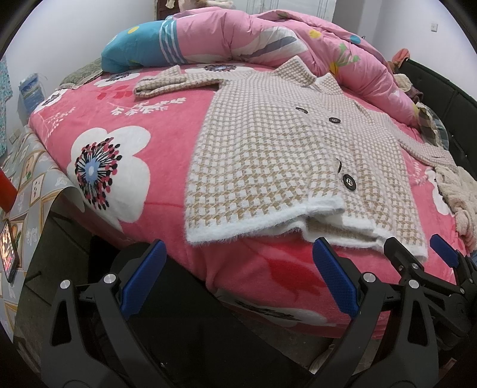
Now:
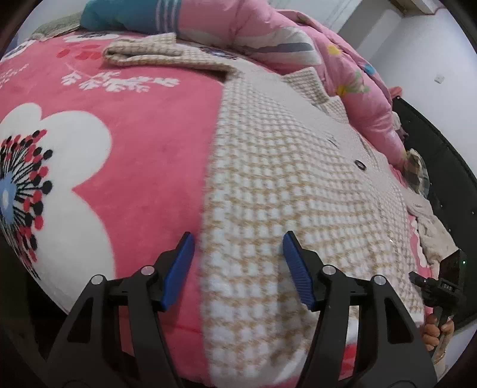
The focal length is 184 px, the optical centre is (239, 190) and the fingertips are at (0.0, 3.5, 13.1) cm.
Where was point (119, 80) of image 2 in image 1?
[149, 106]
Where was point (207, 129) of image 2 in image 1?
[199, 121]
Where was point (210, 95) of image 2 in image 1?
[204, 102]
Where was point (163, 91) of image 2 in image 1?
[176, 106]
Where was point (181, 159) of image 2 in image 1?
[184, 137]
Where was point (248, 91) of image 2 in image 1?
[231, 92]
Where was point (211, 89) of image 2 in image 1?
[206, 97]
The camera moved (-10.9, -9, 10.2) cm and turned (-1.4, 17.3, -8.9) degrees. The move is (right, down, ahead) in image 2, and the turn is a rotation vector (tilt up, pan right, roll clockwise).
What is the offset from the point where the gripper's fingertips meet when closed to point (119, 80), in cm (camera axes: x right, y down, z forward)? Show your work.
Same point in image 1: (149, 106)
Lens distortion: too large to triangulate
Depth ≈ 17.1 cm
Right of the camera ≈ -15.8 cm
Down from the camera ≈ -14.5 cm
Offset = (right, down, depth) - fingertips = (-15.8, -14.5, 17.1) - (0.0, 3.5, 13.1) = (-15.8, -18.0, 4.0) cm
Would the fingertips close on that exact spot? no
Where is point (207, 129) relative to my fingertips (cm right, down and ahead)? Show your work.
Same point in image 1: (199, 121)
Lens distortion: small
With the camera's turn undone = (199, 121) rotated by (1.4, -17.3, 8.9) degrees = (148, 97)
Parallax in x = 148 - 207 = -59 px
Pixels from centre = 148 - 239 = -91 px
Depth = (focal length * move right - pixels from centre * move ahead) / parallax = (184 * (-10.9) - (-91) * 10.2) / (-59) = (-2005.6 - (-928.2)) / (-59) = -1077.4 / (-59) = 18.3 cm
Right of the camera ≈ -3.4 cm
Down from the camera ≈ -6.3 cm
Offset = (right, down, depth) - fingertips = (-3.4, -6.3, 18.3) - (0.0, 3.5, 13.1) = (-3.4, -9.8, 5.2) cm
Would the fingertips close on that exact spot? no
